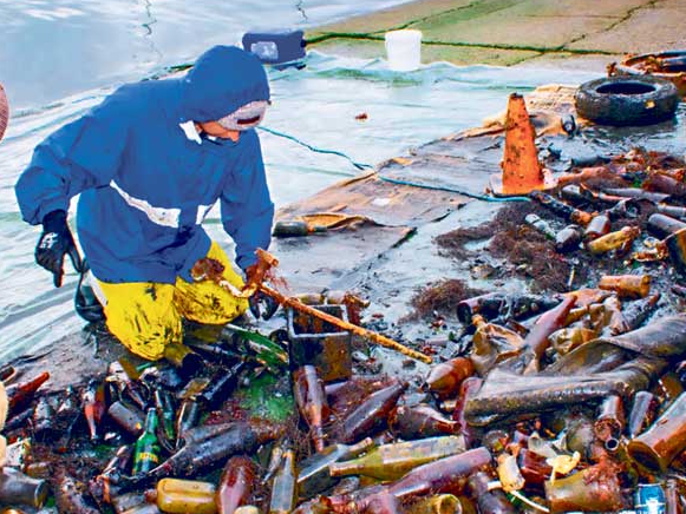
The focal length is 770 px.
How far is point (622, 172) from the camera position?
6201 millimetres

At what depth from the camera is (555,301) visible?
4.52 metres

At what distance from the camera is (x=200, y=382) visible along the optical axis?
4119 mm

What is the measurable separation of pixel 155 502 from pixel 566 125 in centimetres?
552

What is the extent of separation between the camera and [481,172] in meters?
6.81

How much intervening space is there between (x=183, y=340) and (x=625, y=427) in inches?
104

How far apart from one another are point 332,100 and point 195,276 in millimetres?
4685

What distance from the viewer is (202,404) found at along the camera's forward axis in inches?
157

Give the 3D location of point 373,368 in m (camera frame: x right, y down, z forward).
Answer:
(0.17, 0.61, 4.21)

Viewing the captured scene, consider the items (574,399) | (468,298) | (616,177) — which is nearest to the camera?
(574,399)

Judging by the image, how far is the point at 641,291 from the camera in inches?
181

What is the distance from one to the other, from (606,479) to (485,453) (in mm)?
466

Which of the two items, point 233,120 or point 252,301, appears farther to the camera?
point 252,301

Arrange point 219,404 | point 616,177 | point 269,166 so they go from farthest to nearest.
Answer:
point 269,166 → point 616,177 → point 219,404

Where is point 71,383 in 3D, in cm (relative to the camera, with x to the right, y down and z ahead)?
(-155, 72, 433)

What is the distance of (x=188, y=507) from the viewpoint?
3.29 meters

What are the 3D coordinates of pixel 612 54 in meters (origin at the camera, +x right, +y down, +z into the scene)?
(3.46, -2.61, 10.04)

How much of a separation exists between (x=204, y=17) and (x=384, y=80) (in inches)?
221

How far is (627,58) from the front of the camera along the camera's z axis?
877cm

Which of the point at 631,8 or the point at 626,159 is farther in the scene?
the point at 631,8

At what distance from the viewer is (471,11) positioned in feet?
43.9

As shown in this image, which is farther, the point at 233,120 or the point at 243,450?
the point at 233,120

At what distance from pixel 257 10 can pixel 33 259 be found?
32.9 feet
